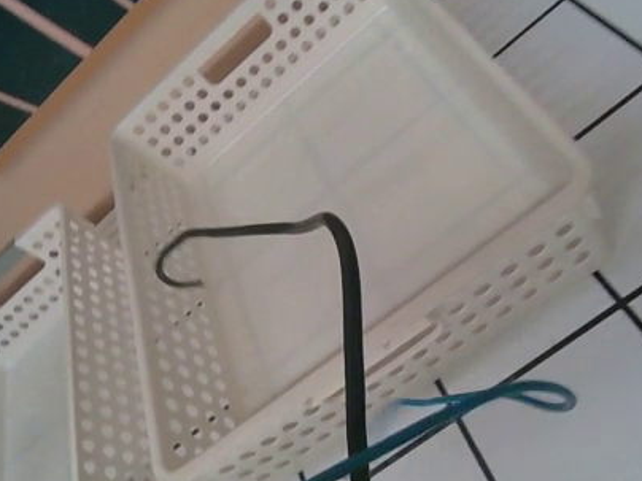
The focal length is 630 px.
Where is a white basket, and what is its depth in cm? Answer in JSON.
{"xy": [369, 113], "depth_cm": 46.3}
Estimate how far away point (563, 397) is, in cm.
30.2
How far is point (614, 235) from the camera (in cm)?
32.0
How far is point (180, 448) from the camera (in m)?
0.34
